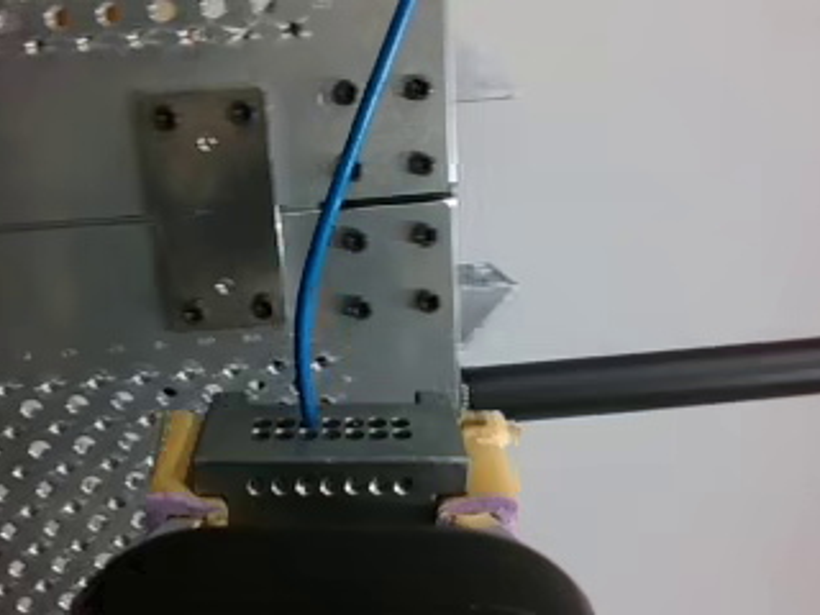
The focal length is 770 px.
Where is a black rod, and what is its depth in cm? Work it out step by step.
Location: (631, 383)
Endpoints: (663, 351), (667, 405)
Span in pixels = sqrt((667 - 663)**2 + (405 - 351)**2) = 54 px
Actual span ~ 2.7 cm
Depth = focal length * actual span / span in pixels = 770 * 2.7 / 54 = 38.5 cm
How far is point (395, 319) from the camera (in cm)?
34.1
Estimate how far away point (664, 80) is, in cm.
35.8
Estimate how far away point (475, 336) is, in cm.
38.9
